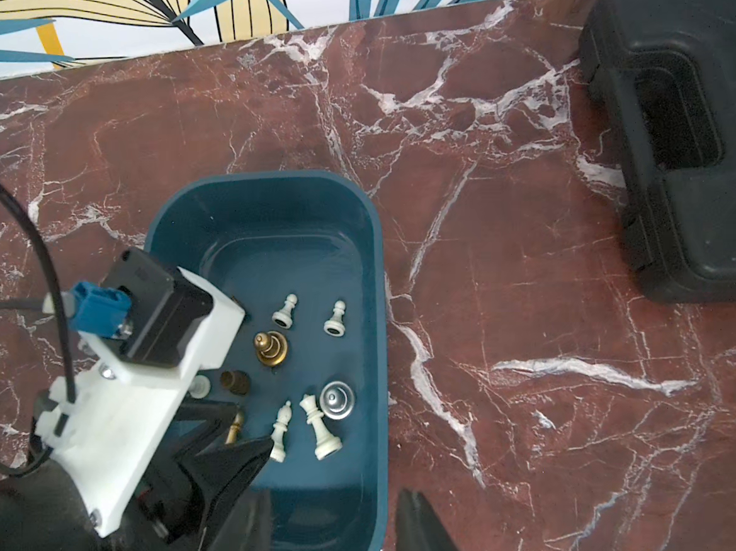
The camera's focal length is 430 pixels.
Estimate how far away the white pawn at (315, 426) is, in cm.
27.9
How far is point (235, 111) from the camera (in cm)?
40.7
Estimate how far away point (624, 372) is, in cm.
29.6
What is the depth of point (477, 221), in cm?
34.3
